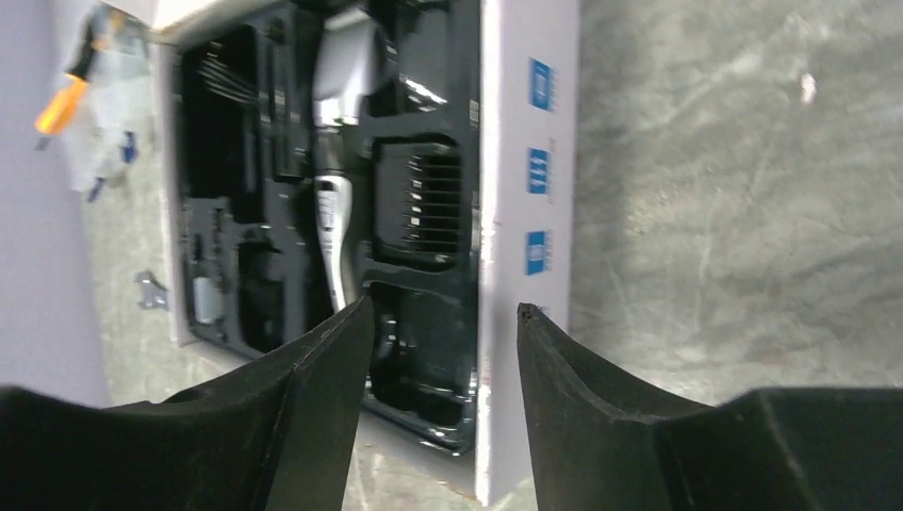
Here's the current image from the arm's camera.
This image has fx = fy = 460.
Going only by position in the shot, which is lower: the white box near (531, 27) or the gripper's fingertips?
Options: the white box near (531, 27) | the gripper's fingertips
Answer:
the gripper's fingertips
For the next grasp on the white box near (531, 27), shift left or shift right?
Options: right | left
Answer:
right
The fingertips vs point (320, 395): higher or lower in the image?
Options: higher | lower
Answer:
higher
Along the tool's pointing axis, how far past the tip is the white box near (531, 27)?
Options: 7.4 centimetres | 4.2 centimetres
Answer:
7.4 centimetres
